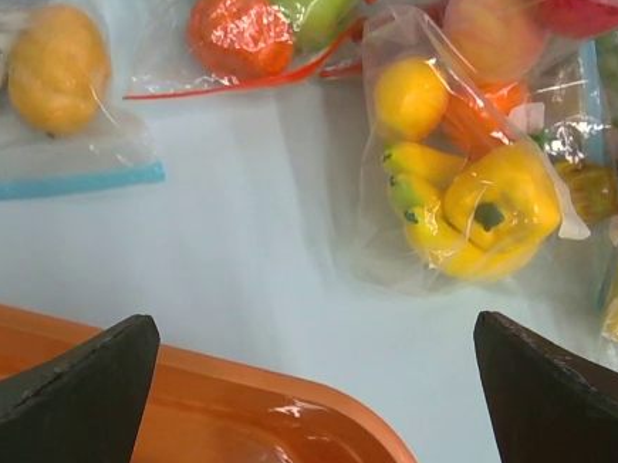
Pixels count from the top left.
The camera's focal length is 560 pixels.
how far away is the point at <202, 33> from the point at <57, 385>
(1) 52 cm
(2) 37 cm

(2)

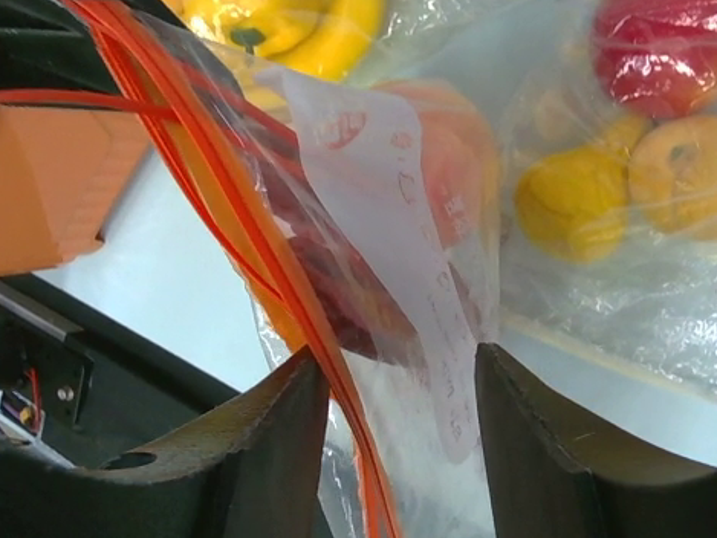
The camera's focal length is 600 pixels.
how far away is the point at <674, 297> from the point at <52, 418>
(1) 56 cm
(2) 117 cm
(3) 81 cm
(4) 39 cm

(1)

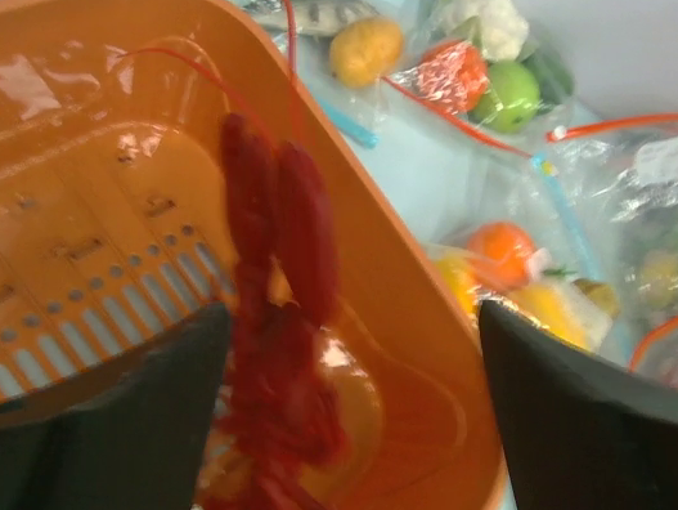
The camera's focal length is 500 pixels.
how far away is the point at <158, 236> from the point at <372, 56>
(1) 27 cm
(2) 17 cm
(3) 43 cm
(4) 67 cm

(1)

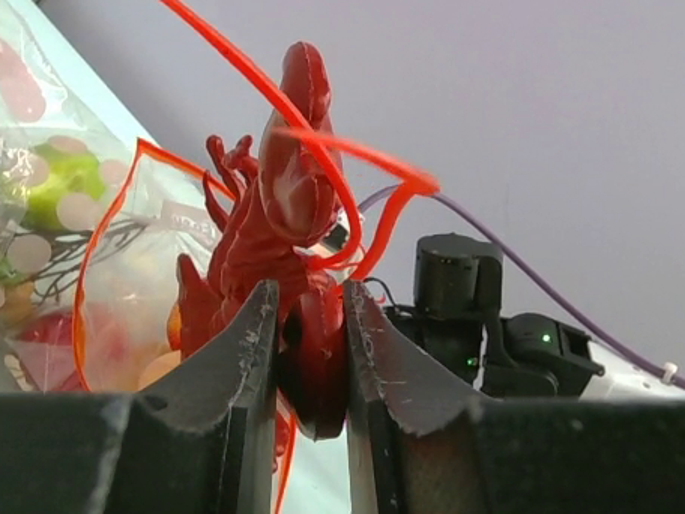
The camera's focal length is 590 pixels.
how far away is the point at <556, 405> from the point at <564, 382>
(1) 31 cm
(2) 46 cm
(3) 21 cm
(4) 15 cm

(2)

